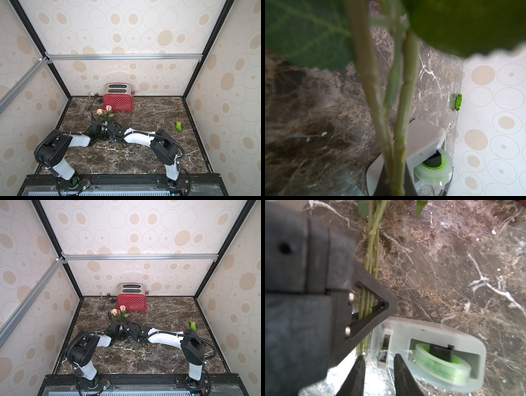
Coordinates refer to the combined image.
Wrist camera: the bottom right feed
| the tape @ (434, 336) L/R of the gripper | right |
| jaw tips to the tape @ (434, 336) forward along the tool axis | 2.4 cm |
